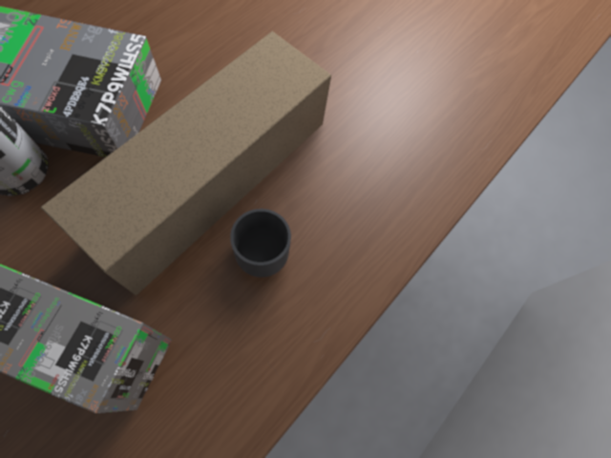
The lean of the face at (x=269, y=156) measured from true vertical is 0 degrees.
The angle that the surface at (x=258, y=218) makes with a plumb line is 1 degree.
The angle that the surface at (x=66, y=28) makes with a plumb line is 90 degrees.
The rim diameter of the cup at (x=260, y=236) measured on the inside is 44mm.
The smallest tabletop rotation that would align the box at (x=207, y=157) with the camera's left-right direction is 48 degrees.
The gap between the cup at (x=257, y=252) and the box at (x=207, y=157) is 24mm.
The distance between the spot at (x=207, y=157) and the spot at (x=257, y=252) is 93mm.
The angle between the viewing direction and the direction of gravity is 22 degrees.
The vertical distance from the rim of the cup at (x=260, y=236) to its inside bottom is 34mm.
